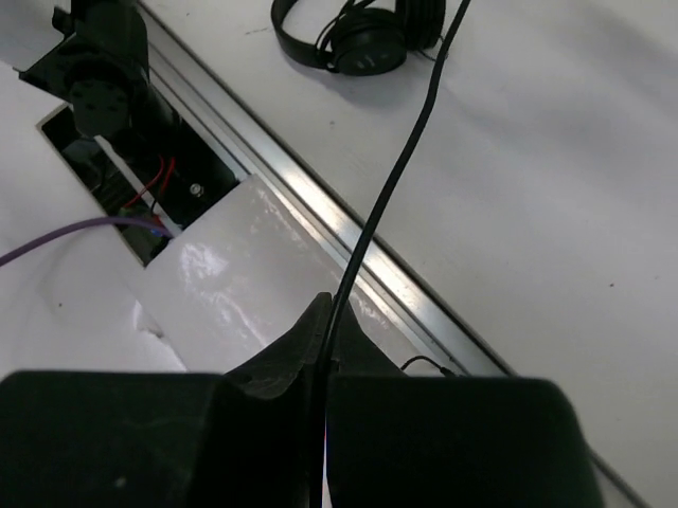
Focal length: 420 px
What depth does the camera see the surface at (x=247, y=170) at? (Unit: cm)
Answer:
38.9 cm
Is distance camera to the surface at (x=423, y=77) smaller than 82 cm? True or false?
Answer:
true
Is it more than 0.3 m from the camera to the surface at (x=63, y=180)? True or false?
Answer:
true
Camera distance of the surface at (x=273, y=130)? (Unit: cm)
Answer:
39.9 cm
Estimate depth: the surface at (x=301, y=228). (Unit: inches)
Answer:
14.2 in
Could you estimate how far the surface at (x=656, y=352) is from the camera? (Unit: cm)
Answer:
31.2 cm
